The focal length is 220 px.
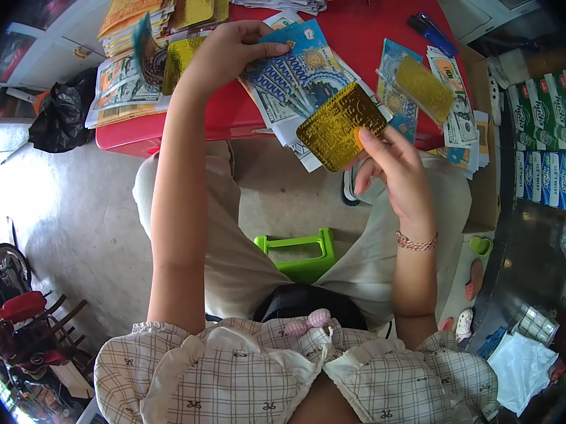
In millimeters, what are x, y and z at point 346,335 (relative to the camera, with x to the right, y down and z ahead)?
(75, 146, 222)

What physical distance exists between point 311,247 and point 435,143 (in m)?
0.553

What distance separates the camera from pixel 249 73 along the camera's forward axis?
0.220 metres

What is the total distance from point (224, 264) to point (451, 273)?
3.542 ft

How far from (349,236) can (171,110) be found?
71.8cm

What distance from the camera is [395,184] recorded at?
0.676ft

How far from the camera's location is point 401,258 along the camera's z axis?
0.920 ft

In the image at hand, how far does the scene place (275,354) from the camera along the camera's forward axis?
17.5 centimetres

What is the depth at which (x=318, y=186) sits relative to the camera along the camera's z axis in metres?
0.748

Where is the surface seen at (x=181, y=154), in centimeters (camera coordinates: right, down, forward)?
(-10.2, -5.9, 19.7)

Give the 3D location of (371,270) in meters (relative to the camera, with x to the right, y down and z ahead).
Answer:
(0.160, 0.105, 0.362)

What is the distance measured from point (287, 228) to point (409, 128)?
59.6 cm

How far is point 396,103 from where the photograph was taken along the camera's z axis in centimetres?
23.1

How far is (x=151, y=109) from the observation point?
0.222 meters

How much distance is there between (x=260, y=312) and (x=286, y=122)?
30.9cm

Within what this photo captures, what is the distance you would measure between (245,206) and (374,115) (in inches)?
23.94

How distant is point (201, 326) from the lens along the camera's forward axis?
21.7 centimetres

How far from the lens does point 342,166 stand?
238mm
